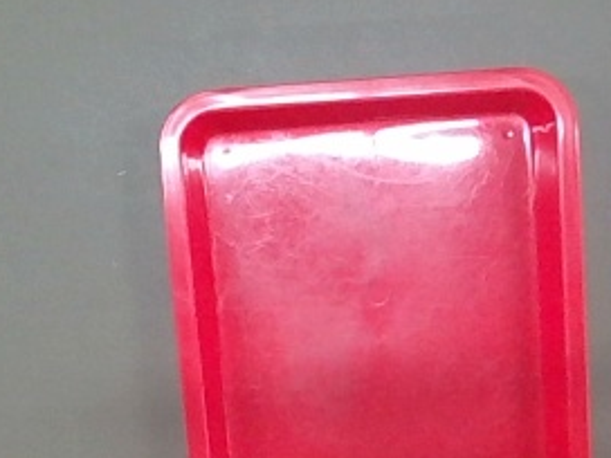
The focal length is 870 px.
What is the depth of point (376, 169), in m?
0.574
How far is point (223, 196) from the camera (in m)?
0.575
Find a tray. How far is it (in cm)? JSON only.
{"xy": [378, 286], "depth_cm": 58.5}
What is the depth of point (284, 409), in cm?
59.5
